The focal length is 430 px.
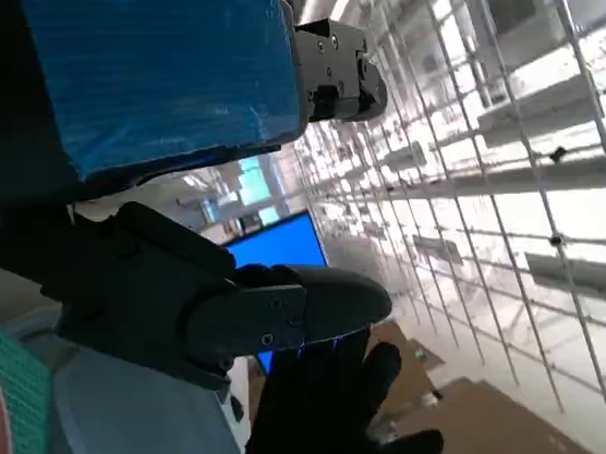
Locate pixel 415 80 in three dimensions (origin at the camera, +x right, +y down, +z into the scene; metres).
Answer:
(1.046, -1.364, 3.918)

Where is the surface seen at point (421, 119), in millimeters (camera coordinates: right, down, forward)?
(1139, -1039, 4080)

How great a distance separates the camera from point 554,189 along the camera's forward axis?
2.810 m

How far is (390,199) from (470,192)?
1.373 meters

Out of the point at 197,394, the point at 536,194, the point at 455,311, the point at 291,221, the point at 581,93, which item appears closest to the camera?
the point at 197,394

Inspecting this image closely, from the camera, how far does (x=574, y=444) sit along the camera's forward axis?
9.939 ft

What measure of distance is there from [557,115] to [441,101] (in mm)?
1216

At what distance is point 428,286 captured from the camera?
5.025 metres

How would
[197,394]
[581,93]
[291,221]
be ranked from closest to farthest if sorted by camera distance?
1. [197,394]
2. [291,221]
3. [581,93]

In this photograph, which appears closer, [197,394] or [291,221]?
[197,394]

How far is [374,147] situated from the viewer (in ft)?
16.518

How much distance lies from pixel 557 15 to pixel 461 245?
7.604 ft

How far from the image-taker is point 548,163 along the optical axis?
2.805 meters

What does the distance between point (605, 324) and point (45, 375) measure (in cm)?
340.4

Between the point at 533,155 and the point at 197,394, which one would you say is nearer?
the point at 197,394

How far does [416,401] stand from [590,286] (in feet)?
5.865

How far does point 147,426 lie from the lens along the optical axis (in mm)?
1027

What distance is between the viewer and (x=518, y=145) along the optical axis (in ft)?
9.921

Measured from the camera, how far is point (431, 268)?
4.858m

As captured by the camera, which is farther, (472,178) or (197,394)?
(472,178)

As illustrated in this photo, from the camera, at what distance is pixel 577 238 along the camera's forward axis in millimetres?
2812

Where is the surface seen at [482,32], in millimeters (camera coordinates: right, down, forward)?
(1261, -1372, 2947)

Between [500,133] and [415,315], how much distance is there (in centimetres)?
292.1
